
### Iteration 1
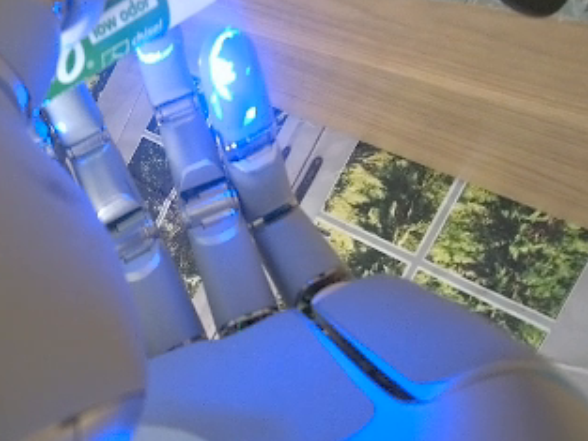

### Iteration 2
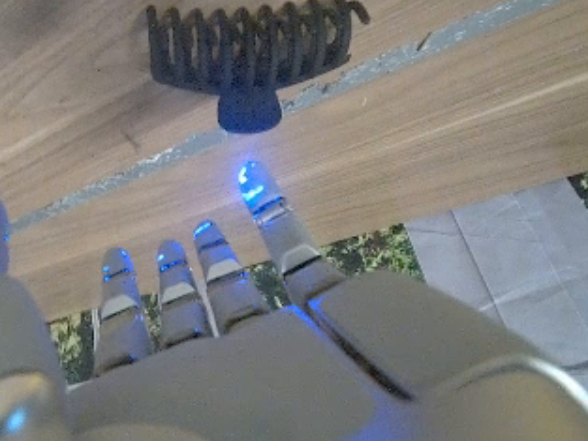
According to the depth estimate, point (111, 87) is 25 cm from the camera.
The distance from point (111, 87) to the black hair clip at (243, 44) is 9 cm.
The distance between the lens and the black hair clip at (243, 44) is 22 cm.
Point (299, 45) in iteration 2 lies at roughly 23 cm from the camera.
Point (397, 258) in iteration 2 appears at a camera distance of 53 cm.
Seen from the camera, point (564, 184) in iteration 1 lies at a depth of 41 cm.
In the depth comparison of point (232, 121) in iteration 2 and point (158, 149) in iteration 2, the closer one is point (232, 121) in iteration 2.
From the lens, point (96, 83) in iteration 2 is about 24 cm away.
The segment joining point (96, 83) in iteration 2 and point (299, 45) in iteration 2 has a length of 12 cm.
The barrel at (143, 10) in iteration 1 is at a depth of 12 cm.
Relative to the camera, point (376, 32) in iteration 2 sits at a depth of 28 cm.
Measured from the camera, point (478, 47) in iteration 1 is 30 cm away.
